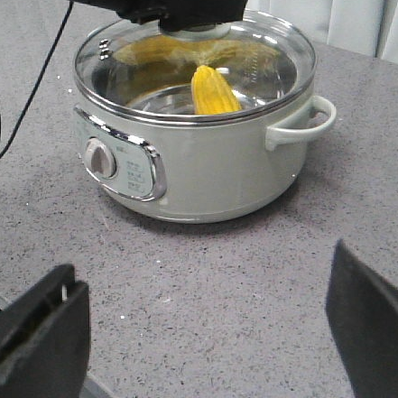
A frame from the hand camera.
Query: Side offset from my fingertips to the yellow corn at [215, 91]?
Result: 0.5 in to the right
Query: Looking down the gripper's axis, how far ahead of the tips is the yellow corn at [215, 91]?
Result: about 14.6 in
